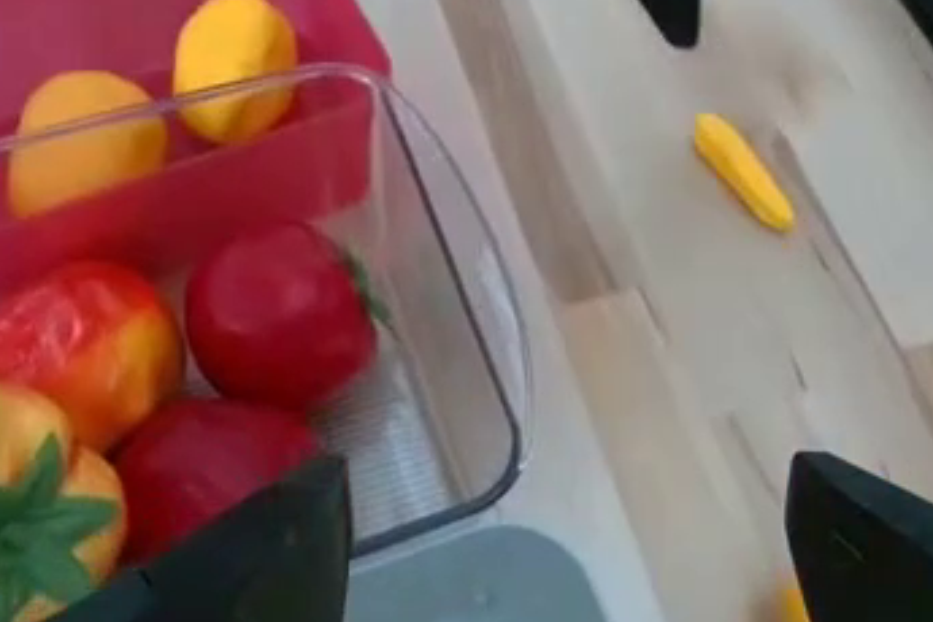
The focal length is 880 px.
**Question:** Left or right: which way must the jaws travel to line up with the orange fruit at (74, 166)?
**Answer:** left

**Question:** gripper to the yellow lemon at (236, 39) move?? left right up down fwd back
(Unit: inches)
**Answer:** left 4.5; up 2.0; forward 11.1

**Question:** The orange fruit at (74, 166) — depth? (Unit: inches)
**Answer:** 12.5

